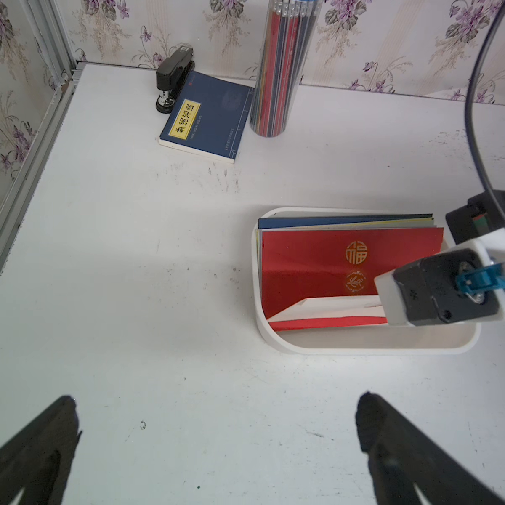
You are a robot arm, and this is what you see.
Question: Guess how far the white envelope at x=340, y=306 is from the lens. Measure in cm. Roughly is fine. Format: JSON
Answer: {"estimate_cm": 29}

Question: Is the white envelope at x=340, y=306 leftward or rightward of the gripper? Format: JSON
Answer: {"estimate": "right"}

